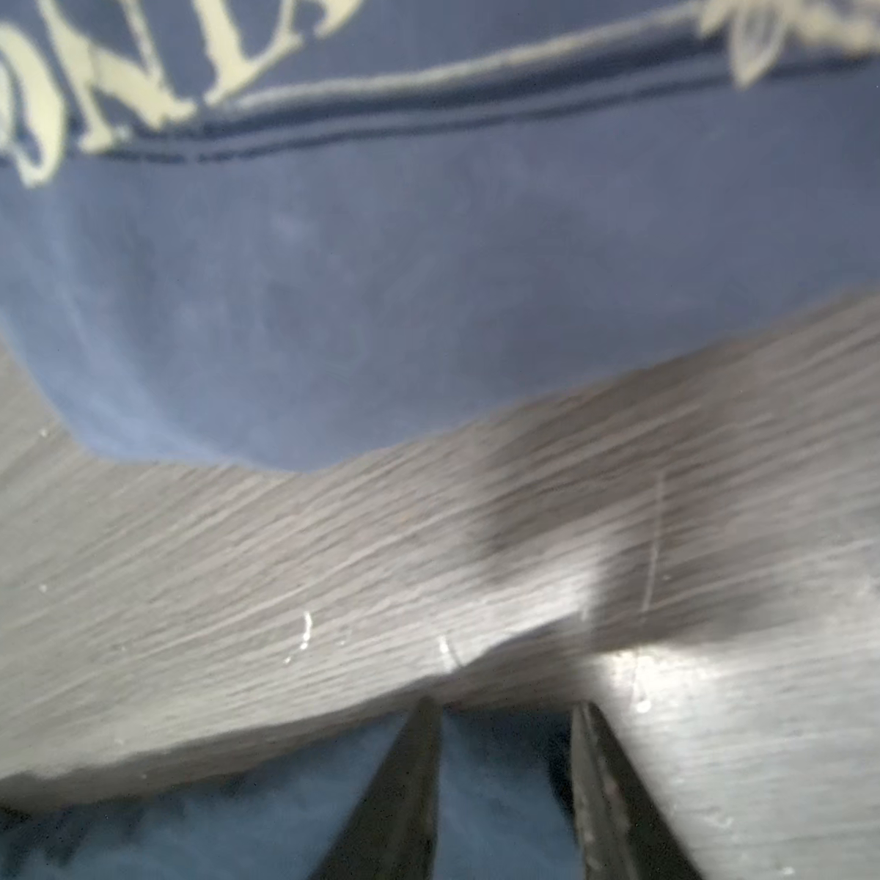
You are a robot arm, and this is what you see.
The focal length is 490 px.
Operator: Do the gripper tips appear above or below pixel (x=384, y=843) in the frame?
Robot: above
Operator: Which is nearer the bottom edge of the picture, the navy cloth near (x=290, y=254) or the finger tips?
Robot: the finger tips
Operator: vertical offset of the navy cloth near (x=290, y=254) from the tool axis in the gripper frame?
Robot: up: 7.9 cm
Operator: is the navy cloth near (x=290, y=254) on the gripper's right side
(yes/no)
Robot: no
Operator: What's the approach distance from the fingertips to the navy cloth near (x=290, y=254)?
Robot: 1.0 cm
